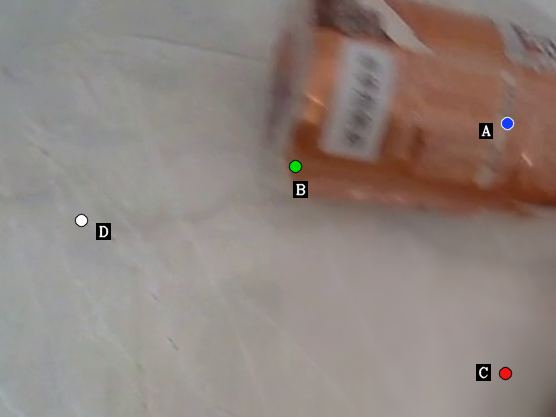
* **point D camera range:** 212 millimetres.
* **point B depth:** 170 millimetres.
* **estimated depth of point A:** 166 millimetres.
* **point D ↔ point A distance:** 131 millimetres.
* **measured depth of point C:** 213 millimetres.
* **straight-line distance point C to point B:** 109 millimetres.
